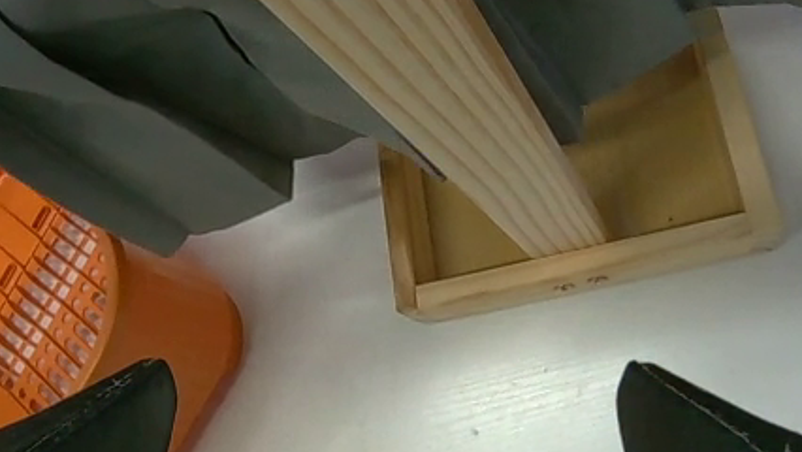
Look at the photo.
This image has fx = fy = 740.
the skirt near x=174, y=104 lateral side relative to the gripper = left
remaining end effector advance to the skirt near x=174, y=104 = 17.6 centimetres
